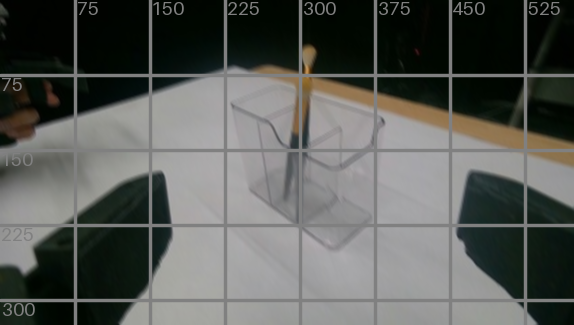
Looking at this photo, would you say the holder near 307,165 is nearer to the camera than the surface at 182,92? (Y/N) Y
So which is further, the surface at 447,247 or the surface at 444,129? The surface at 444,129
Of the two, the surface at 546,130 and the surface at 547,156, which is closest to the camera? The surface at 547,156
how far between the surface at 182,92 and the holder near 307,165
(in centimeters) About 47.3 cm
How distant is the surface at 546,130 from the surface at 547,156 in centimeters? About 161.5 cm
